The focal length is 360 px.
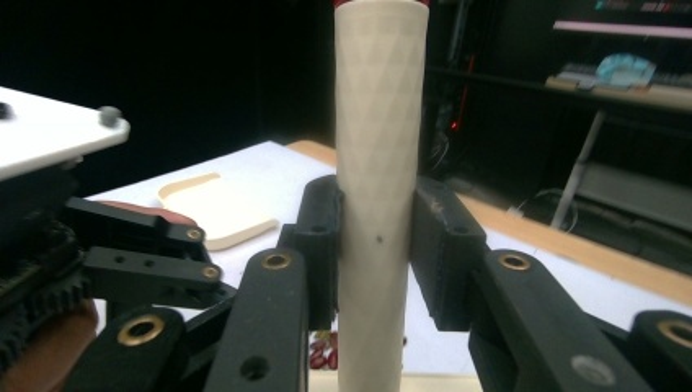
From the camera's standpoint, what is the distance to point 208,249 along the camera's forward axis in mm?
398

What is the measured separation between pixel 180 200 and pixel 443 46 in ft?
5.61

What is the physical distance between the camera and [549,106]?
154.4cm

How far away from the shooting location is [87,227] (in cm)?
14.7

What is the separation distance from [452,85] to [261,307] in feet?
6.54

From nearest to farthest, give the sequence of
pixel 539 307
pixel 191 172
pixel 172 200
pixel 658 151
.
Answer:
pixel 539 307, pixel 172 200, pixel 191 172, pixel 658 151

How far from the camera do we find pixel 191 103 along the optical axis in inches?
42.40

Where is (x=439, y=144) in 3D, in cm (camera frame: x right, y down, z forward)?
(52.3, -28.8, 194.2)

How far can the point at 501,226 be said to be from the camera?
1.603 feet

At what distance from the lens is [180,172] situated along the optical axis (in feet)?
1.88

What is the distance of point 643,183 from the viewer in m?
1.34

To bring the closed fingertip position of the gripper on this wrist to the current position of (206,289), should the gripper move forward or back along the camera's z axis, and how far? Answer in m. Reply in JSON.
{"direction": "forward", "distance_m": 0.022}

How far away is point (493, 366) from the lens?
2.81 inches

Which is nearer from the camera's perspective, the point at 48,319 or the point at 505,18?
the point at 48,319

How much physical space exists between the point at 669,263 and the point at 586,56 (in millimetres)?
845

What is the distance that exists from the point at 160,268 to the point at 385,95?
0.348 ft

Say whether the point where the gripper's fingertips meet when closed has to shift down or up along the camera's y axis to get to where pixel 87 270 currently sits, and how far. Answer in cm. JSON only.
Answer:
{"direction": "down", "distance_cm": 1.8}

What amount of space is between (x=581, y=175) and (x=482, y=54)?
696mm

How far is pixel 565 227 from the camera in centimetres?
150.2

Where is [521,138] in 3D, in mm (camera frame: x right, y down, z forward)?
(840, -280, 1674)

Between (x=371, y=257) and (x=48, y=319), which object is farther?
(x=48, y=319)

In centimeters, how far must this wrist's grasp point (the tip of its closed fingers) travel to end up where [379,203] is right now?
2.1

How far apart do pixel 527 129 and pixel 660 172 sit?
0.51 metres

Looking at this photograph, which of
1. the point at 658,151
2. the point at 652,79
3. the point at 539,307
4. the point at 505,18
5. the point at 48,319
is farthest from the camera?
the point at 505,18

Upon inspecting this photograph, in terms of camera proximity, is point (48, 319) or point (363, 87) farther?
point (48, 319)

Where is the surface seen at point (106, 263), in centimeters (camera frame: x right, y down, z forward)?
(-8.7, 2.4, 12.9)

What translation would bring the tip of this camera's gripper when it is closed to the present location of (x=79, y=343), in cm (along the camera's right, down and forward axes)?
(-11.5, 5.0, 2.8)
